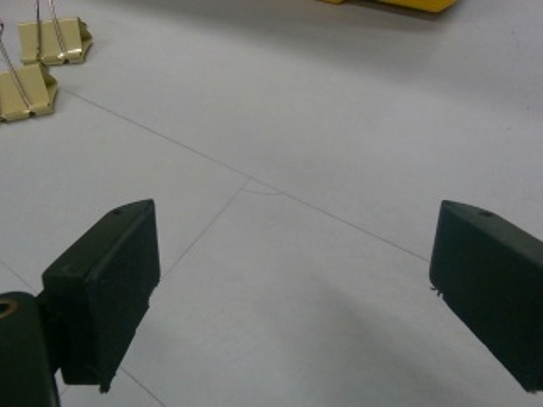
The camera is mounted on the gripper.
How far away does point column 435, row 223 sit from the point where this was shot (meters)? About 0.153m
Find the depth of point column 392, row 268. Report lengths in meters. About 0.142m
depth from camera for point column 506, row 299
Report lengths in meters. About 0.073m
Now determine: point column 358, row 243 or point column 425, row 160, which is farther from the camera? Point column 425, row 160
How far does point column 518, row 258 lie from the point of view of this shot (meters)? About 0.070m
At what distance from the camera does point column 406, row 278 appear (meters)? About 0.140m
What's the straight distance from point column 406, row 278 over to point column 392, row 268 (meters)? About 0.006m
